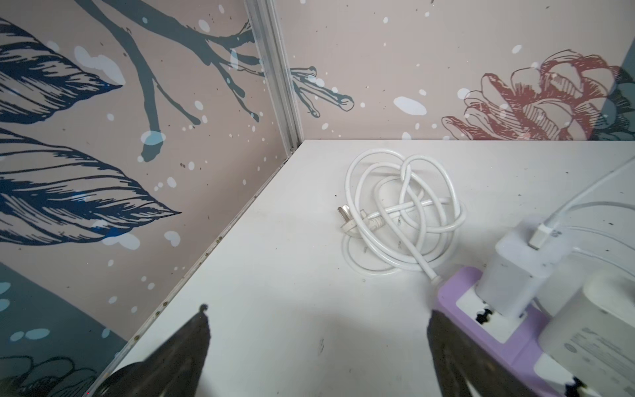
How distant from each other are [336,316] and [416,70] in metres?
0.41

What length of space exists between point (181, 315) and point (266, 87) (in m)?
0.42

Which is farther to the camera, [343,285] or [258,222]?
[258,222]

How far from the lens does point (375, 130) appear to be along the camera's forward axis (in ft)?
1.64

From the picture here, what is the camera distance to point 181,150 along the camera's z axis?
12.95 inches

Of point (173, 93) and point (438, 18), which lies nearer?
point (173, 93)

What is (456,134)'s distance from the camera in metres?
0.44

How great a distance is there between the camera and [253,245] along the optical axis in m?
0.30

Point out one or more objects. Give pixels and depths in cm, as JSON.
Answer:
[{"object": "lilac plastic power strip", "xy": [460, 285], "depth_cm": 18.2}]

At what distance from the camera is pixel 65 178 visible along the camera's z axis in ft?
0.74

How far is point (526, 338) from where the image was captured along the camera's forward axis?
148 mm

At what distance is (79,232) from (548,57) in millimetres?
659

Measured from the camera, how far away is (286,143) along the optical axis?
0.57 metres

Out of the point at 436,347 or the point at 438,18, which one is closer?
the point at 436,347

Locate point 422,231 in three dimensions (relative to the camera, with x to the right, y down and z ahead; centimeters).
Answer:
(12.0, 4.0, 25.2)

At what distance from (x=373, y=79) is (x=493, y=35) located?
19.0 cm

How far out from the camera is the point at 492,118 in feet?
1.33

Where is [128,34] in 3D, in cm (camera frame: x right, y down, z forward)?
(-22.0, -17.5, 26.1)
